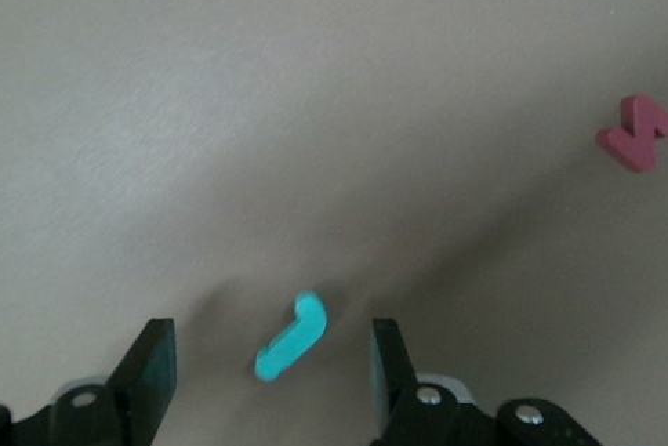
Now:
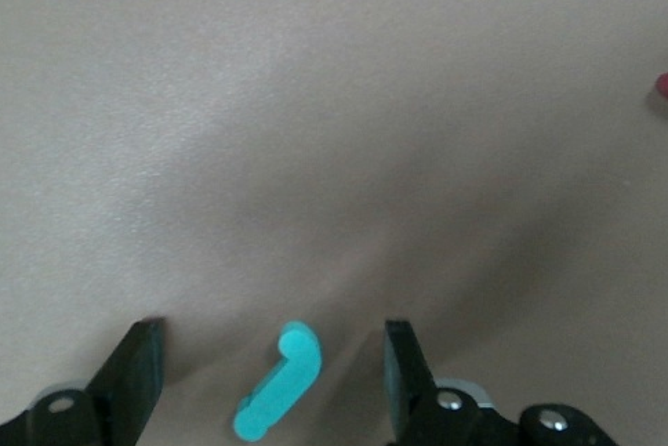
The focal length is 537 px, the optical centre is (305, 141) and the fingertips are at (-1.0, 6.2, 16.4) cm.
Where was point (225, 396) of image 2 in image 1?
[247, 345]
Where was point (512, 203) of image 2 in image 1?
[479, 219]
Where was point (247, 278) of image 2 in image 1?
[262, 256]
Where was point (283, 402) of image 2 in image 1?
[295, 351]
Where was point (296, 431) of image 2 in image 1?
[307, 372]
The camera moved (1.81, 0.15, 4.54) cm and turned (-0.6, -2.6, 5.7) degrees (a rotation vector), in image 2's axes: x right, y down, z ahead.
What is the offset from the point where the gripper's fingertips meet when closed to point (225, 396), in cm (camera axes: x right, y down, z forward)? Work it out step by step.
In image 1: (247, 345)
Lens distortion: small
Corrected for the turn = (247, 345) rotated by (0.6, 2.6, -5.7) degrees = (292, 342)
Disparity in x = 292 - 225 = 67 px
Pixels from centre = 292 - 305 = -13 px
Depth = (focal length · move right - pixels from centre · move ahead) / disparity = (537 · 1.81 - (-13) · 4.54) / 67 = (971.97 - (-59.02)) / 67 = 1030.99 / 67 = 15.4 cm
Right of the camera = (x - centre x) · depth / focal length = (225 - 305) · 15.4 / 537 = -2.3 cm
Down from the camera = (y - centre y) · depth / focal length = (396 - 141) · 15.4 / 537 = 7.3 cm
Offset = (right, down, depth) - fingertips = (-2.3, 7.3, 15.4) - (-1.0, 6.2, 16.4) = (-1.3, 1.1, -1.0) cm
Between the fingers? maybe
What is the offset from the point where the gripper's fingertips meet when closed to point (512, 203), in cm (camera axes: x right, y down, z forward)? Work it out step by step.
In image 1: (479, 219)
Lens distortion: small
Corrected for the turn = (479, 219) rotated by (0.6, 2.6, -5.7) degrees = (513, 195)
Disparity in y = 195 - 203 = -8 px, too small to triangulate
Depth by eye ≈ 15.7 cm
Right of the camera = (x - centre x) · depth / focal length = (512 - 305) · 15.7 / 537 = 6.1 cm
Down from the camera = (y - centre y) · depth / focal length = (203 - 141) · 15.7 / 537 = 1.8 cm
Offset = (right, down, depth) - fingertips = (6.1, 1.8, 15.7) - (-1.0, 6.2, 16.4) = (7.1, -4.4, -0.7) cm
Between the fingers? no
